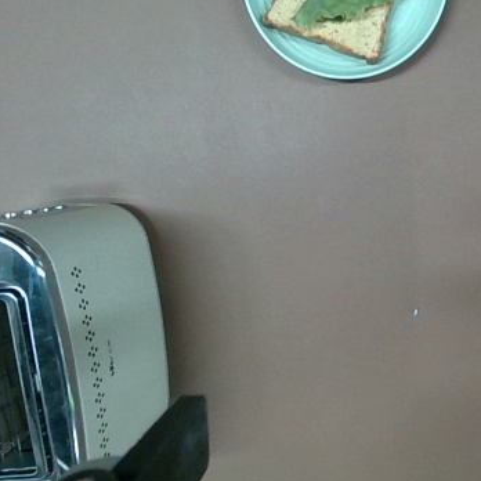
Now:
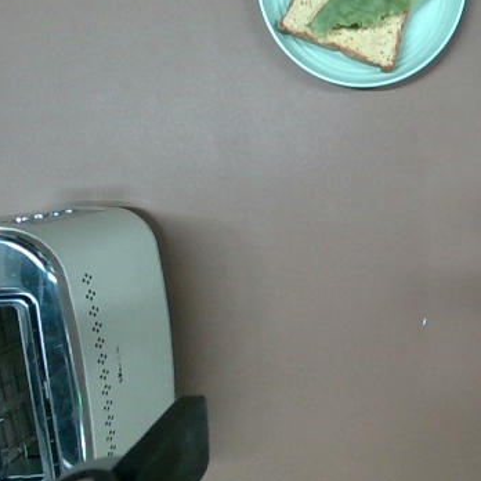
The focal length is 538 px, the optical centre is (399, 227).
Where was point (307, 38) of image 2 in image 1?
[292, 31]
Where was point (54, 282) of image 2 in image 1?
[43, 276]
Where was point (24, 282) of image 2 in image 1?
[12, 276]
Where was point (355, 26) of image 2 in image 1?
[340, 19]
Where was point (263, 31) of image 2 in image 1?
[249, 25]
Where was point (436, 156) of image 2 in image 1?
[423, 147]
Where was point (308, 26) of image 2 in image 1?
[293, 20]
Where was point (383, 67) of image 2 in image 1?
[368, 58]
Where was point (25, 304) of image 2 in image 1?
[14, 298]
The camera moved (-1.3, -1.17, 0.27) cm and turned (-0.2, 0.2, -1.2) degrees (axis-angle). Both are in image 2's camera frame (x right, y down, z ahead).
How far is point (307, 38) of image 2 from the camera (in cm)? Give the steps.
In image 1: (292, 31)
Lens distortion: small
With the camera's turn undone = (292, 31) rotated by (0.2, -0.2, 1.2) degrees = (294, 27)
Parallax in x = 294 - 307 = -13 px
Pixels from centre = 294 - 399 = -105 px
Depth = (focal length * move right - pixels from centre * move ahead) / parallax = (538 * (-1.3) - (-105) * 0.27) / (-13) = (-699.4 - (-28.35)) / (-13) = -671.05 / (-13) = 51.6 cm
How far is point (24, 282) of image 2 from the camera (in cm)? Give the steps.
In image 1: (12, 276)
Lens distortion: too large to triangulate
Depth by eye ~ 38.6 cm
